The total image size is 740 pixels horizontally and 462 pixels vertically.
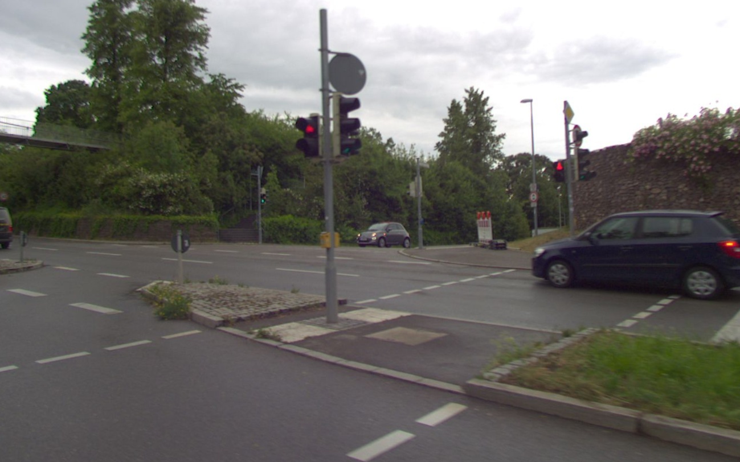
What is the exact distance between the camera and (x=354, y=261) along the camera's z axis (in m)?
17.8

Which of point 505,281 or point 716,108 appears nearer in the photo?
point 505,281

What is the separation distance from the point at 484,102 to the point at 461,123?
732 cm

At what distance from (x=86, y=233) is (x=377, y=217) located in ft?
60.5

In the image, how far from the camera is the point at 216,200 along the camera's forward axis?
1450 inches

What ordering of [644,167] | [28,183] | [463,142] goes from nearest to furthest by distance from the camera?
1. [644,167]
2. [28,183]
3. [463,142]

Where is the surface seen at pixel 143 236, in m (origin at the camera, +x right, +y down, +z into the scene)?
(-12.43, 0.27, 31.06)

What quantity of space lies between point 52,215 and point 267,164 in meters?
14.4

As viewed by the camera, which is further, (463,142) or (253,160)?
(463,142)

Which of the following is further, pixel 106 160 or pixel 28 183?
pixel 28 183

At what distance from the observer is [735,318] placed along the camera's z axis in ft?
29.5

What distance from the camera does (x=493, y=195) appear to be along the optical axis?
49.6 m

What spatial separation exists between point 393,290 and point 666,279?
4.87 metres

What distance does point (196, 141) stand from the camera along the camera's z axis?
4150 cm

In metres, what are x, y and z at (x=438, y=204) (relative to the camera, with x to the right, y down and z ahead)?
(5.56, -2.11, 45.83)

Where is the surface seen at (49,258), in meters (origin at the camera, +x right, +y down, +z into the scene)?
(-12.17, 1.01, 21.57)

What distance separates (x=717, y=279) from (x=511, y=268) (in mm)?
5683

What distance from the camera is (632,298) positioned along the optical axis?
9746 millimetres

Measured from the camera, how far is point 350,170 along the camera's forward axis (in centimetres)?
4168

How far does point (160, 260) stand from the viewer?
19.6m

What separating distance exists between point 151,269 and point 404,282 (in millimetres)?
8293

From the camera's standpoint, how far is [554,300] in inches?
382

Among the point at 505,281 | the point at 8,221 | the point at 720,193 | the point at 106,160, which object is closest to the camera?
the point at 505,281
